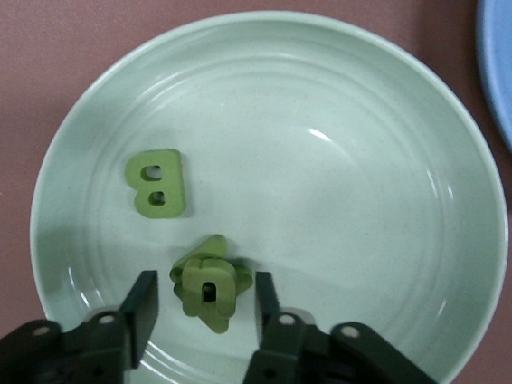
3D dist the small green letter at pixel (x=153, y=171) to the pale green plate at pixel (x=342, y=168) = 87mm.
width of the small green letter at pixel (x=153, y=171) in scene = 23mm.
